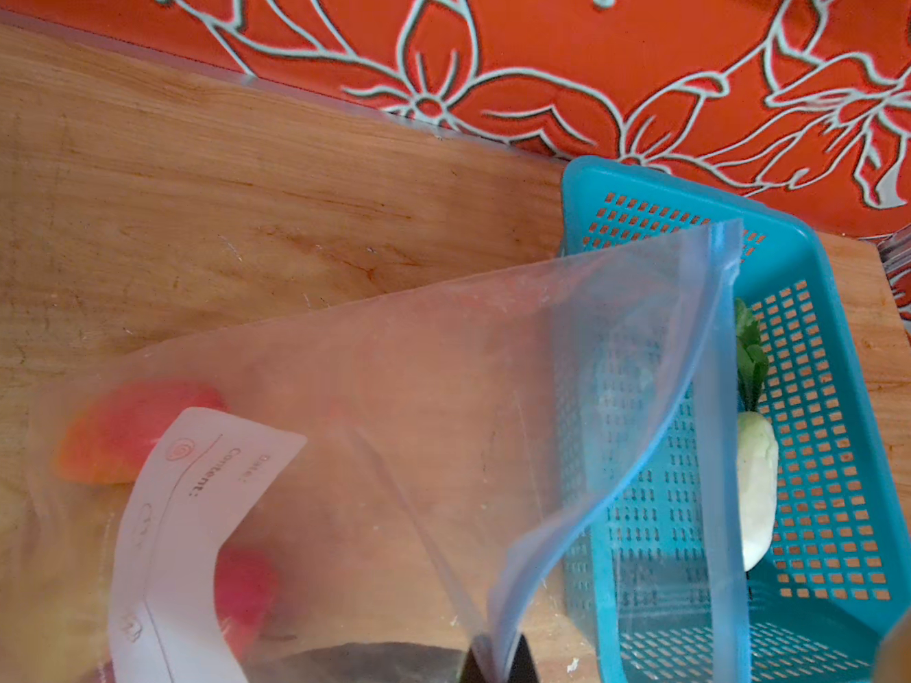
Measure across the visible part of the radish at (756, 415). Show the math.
Physical size ≈ 20.0 cm
Opposite edges: (755, 317), (759, 561)
Apparent size = √((759 − 755)² + (561 − 317)²) = 244 px
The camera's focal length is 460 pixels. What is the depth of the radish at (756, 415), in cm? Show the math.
Depth = focal length × physical size ÷ apparent size = 460 × 20.0 ÷ 244 = 37.7 cm
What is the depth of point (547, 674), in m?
0.328
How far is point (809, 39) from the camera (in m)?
0.415
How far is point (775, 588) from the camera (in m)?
0.398
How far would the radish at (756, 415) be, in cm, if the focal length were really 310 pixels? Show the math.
Depth = focal length × physical size ÷ apparent size = 310 × 20.0 ÷ 244 = 25.4 cm
